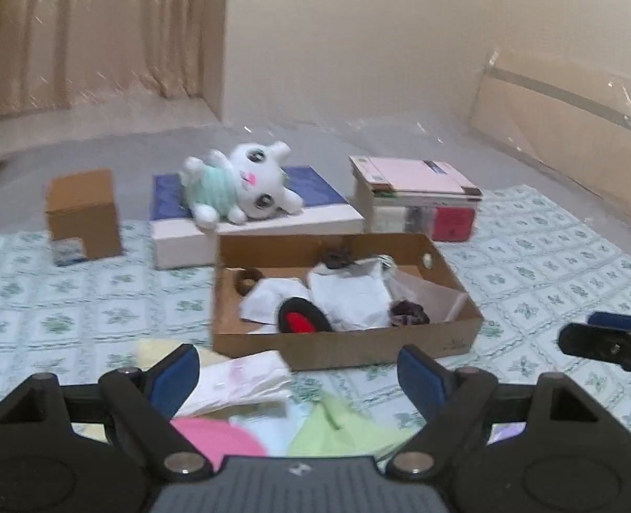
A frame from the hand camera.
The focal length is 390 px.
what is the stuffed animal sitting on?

it's sitting on a white box with a blue top.

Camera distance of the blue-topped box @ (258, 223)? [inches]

24.5 inches.

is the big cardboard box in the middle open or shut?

it's open, with no lid on it.

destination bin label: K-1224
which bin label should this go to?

it should go to bin K-1224.

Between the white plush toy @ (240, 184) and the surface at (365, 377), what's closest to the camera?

The surface at (365, 377).

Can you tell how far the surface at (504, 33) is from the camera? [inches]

59.4 inches.

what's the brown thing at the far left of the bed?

it's a small brown cardboard box.

